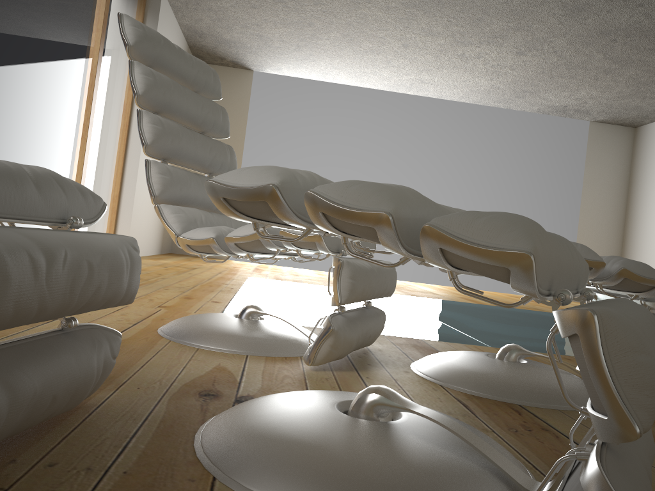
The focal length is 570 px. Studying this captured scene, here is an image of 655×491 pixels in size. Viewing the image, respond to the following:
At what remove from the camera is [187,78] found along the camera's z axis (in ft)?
6.67

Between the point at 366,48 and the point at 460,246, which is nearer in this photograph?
the point at 460,246

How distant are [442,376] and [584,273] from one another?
0.64 m

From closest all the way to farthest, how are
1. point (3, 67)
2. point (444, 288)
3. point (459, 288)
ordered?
point (459, 288)
point (3, 67)
point (444, 288)

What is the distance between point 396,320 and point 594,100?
525 centimetres

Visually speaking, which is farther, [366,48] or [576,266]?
[366,48]

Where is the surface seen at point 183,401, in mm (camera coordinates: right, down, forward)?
(-274, 329, 1076)

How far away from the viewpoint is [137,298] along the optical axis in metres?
2.45

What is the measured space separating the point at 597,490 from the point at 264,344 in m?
1.17

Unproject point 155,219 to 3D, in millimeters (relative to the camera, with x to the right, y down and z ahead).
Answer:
(-1833, -95, 6052)

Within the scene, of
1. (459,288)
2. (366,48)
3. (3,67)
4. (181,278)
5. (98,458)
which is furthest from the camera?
(366,48)

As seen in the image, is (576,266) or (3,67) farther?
(3,67)

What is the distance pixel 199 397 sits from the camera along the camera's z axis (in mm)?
1113

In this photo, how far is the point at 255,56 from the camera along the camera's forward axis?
6.70 meters

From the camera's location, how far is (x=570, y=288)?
84 centimetres

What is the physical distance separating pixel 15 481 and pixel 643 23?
5307mm

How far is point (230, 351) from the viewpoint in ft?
5.15

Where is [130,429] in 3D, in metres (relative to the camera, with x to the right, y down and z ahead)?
(-0.31, 0.32, 0.90)

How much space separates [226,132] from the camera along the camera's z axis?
2.19m

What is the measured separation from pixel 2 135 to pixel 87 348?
8.06 ft

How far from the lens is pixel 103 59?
4254 millimetres

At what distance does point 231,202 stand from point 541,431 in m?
0.83

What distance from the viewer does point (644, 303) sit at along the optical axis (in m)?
1.50
